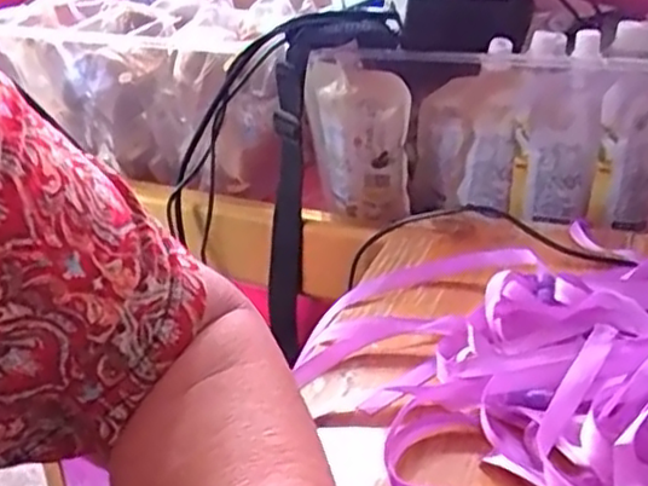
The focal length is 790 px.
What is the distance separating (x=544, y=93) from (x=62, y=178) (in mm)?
404

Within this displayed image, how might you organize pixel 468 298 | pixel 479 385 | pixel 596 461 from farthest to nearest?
pixel 468 298 > pixel 479 385 > pixel 596 461

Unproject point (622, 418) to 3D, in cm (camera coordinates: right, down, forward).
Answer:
(11.2, 6.6, 29.7)

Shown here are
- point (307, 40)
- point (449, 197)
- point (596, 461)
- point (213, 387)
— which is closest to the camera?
point (213, 387)

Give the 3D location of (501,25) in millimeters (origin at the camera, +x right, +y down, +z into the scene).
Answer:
(125, -153, 554)

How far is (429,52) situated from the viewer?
1.820 feet

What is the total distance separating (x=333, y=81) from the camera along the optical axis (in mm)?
592

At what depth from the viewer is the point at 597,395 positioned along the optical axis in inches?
12.68

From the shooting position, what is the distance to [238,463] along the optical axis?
8.68 inches

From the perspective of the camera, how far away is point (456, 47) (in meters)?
0.552

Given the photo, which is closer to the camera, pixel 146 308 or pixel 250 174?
pixel 146 308

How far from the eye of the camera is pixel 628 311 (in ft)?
1.190

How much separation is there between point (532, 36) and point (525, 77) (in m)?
0.028

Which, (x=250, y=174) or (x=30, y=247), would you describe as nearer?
(x=30, y=247)

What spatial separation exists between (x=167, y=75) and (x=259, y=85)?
0.356ft

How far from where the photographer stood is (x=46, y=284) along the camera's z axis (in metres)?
0.227

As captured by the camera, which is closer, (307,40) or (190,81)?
(307,40)

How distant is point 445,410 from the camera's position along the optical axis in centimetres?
34.1

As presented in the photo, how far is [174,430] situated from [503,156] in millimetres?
393

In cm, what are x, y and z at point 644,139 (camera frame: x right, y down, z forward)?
(22.1, -7.1, 54.3)

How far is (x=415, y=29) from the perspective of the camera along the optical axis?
57.0 cm

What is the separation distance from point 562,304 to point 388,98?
0.785 feet

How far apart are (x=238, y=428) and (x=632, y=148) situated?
1.344 feet
